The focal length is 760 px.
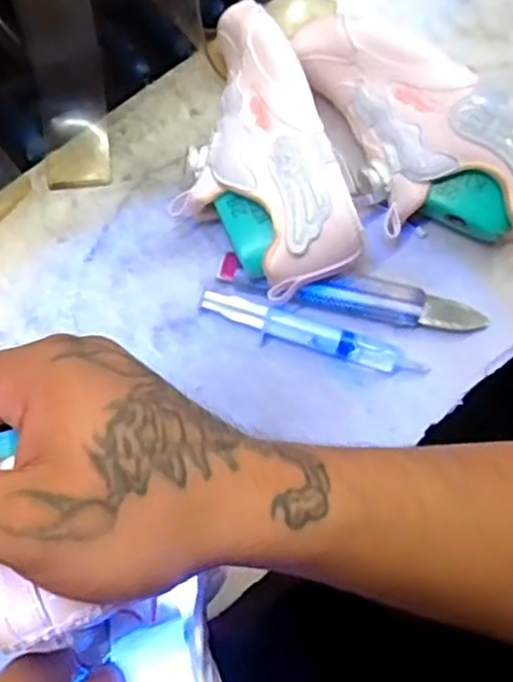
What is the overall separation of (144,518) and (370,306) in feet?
0.864

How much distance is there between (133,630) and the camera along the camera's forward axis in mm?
312

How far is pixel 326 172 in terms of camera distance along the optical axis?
430 mm

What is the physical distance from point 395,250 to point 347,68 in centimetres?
11.6

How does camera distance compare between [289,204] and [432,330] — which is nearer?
[289,204]

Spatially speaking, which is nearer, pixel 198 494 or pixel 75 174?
pixel 198 494

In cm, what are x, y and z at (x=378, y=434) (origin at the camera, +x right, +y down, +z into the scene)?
(7.2, 5.6, 45.9)

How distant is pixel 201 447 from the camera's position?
25.5cm

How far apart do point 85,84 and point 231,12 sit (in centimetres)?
10.4

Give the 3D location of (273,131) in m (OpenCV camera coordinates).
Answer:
(0.010, -0.121, 0.437)

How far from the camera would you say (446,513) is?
265 mm

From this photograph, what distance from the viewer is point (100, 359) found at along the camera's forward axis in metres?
0.262

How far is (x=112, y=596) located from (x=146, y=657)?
84 millimetres

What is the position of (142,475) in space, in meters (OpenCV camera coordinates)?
(-0.036, 0.042, 0.239)

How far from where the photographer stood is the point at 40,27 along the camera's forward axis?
1.522 feet

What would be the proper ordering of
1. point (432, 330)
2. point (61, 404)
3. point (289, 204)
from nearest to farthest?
point (61, 404)
point (289, 204)
point (432, 330)

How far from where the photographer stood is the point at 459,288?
0.485 meters

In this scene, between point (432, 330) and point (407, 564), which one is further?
point (432, 330)

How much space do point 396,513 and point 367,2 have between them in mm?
408

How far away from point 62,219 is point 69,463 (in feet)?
0.968

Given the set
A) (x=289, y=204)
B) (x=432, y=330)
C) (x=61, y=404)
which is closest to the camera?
(x=61, y=404)

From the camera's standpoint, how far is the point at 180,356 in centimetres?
47.3

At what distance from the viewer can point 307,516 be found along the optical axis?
0.254 metres
